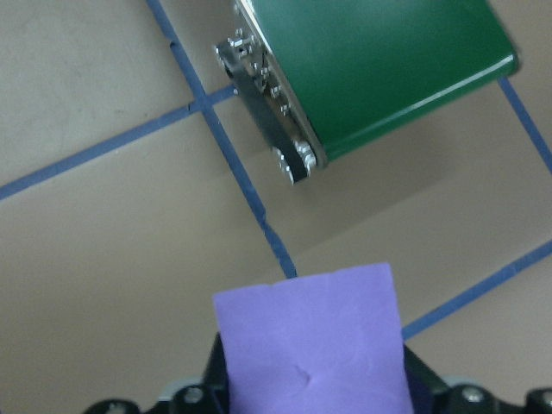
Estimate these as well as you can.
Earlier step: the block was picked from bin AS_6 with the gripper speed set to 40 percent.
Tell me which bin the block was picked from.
Bin AS_6

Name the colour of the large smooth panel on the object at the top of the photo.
The panel is green.

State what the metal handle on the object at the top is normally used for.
A handle like that is normally used for gripping something to carry, pull or open it.

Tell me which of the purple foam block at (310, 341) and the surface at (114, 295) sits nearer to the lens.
The purple foam block at (310, 341)

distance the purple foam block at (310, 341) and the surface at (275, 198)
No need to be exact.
Approx. 189 millimeters

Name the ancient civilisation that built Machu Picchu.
Machu Picchu was built by the Inca.

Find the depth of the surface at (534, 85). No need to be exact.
Approx. 345 millimeters

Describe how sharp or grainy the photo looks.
The photo looks rather soft and a little grainy.

